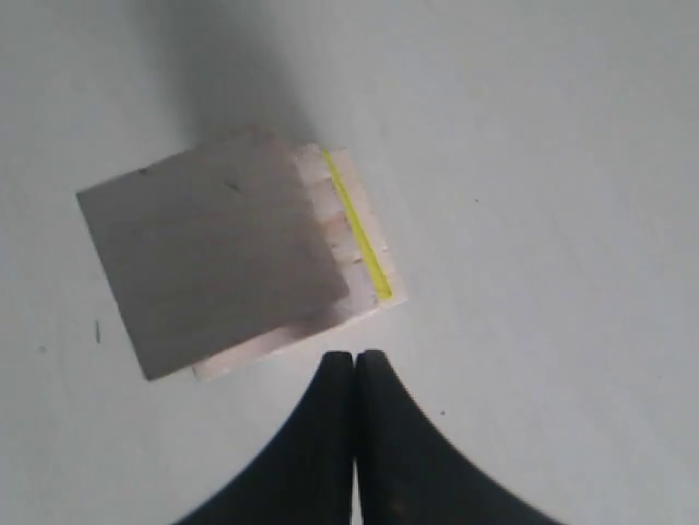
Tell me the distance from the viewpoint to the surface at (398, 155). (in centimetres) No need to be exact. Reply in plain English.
The photo places the surface at (398, 155) at a depth of 34 cm.
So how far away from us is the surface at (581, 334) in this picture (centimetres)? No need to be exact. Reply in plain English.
The z-distance from the camera to the surface at (581, 334) is 33 cm.
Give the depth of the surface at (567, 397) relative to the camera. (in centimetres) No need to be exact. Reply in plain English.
In this image, the depth of the surface at (567, 397) is roughly 32 cm.
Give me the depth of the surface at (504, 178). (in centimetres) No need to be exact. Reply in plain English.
The surface at (504, 178) has a depth from the camera of 34 cm.
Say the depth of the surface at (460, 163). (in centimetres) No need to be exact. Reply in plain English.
Along the camera's viewing axis, the surface at (460, 163) is 34 cm out.
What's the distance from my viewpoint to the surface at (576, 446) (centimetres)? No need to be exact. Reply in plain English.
The surface at (576, 446) has a depth from the camera of 32 cm.
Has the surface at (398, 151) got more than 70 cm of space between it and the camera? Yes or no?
no
